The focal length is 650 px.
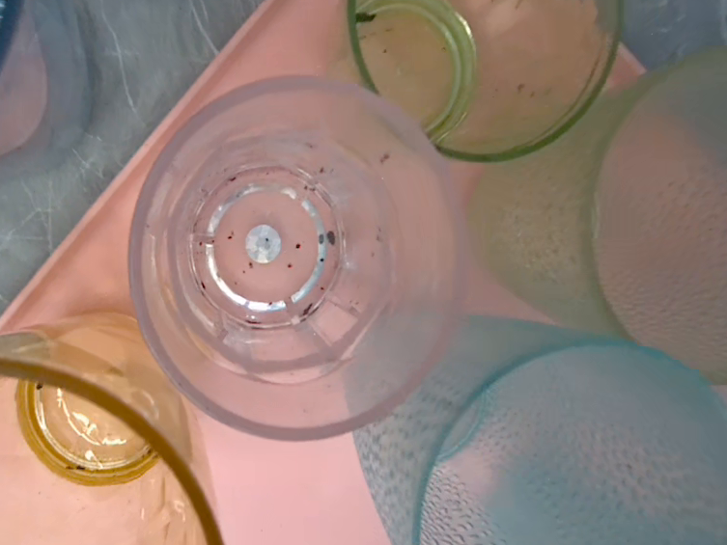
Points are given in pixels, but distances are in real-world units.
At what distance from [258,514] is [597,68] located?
7.31 inches

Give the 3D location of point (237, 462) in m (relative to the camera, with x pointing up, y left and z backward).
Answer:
(-0.069, 0.051, -0.250)

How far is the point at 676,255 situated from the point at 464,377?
6.2 centimetres

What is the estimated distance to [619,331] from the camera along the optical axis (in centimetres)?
17.2

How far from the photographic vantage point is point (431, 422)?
153 mm

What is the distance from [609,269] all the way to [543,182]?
0.03 metres

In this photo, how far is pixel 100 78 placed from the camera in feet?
0.75

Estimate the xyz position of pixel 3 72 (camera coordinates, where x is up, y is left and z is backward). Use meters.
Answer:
(0.031, 0.060, -0.099)

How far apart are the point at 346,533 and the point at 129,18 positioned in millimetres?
204

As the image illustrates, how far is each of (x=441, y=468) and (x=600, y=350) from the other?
0.136ft

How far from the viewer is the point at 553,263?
184mm

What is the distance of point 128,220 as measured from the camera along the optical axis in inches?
9.14

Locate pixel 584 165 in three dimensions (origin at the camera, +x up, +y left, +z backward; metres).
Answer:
(0.024, -0.051, -0.171)

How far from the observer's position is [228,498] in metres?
0.25

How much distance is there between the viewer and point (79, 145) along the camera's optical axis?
228 millimetres

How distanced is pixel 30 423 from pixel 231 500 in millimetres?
82

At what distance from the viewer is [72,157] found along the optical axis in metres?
0.23

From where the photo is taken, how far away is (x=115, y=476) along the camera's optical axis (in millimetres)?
234
